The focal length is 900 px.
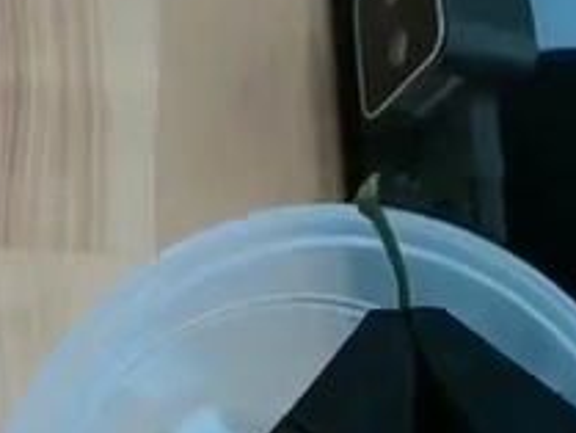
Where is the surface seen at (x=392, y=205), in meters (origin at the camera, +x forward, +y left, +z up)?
(0.234, -0.027, 0.003)

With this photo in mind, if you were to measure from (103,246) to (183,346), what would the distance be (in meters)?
0.085

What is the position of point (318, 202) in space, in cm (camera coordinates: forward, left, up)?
(23.6, -0.8, 0.4)

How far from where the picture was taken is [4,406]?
195mm

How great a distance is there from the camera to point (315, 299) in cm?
14.1

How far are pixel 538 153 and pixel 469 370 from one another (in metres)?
0.444

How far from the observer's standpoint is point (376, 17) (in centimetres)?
23.5

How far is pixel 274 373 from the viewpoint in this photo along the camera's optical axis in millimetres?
142

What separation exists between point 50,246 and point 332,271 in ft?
0.311

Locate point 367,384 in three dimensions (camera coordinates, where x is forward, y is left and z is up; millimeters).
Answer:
(83, -7, -15)

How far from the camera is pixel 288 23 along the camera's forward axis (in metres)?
0.256

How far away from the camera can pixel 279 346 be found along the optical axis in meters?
0.141

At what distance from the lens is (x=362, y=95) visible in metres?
0.237

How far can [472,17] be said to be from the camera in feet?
0.671

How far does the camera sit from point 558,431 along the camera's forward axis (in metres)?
0.073

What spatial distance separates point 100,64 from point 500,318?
138mm

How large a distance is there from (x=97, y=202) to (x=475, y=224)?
91mm
